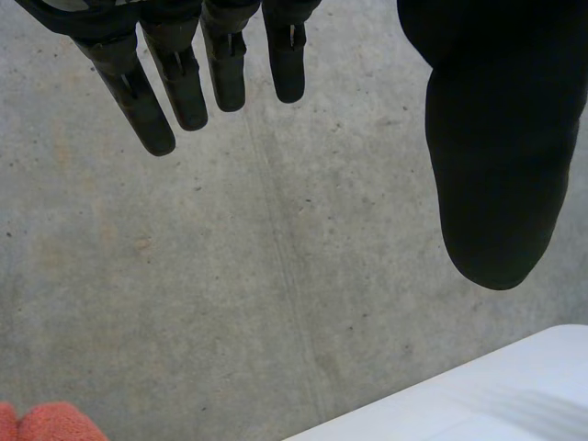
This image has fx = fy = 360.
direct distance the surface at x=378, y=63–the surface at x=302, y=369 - 69.7 cm
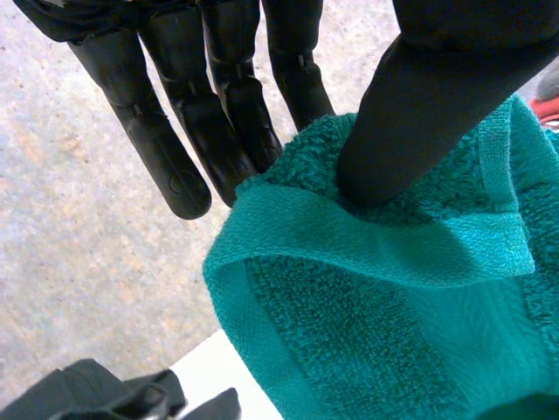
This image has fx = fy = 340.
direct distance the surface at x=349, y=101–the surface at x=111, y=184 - 50.4 cm
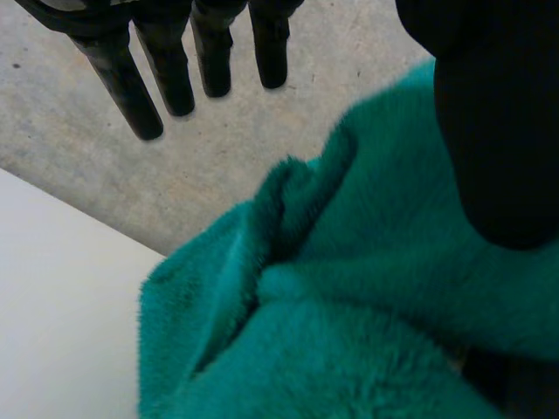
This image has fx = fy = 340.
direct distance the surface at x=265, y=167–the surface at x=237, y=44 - 16.5 cm
